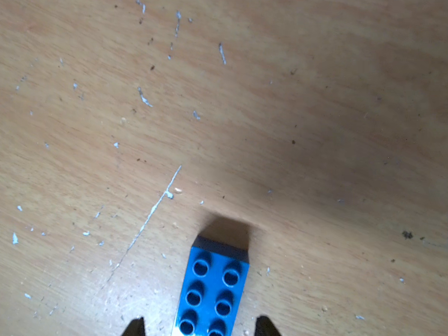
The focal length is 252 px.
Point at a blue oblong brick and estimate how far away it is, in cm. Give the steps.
Position in the image: (213, 276)
Edge pixels: (179, 299), (237, 314)
Size in the image = √((237 - 179)² + (314 - 299)²) = 60 px
Real size ≈ 3.0 cm
Depth = focal length · real size / size in the image = 252 · 3.0 / 60 = 12.6 cm
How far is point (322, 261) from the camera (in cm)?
13.9
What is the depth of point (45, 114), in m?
0.16
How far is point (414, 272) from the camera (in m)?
0.13
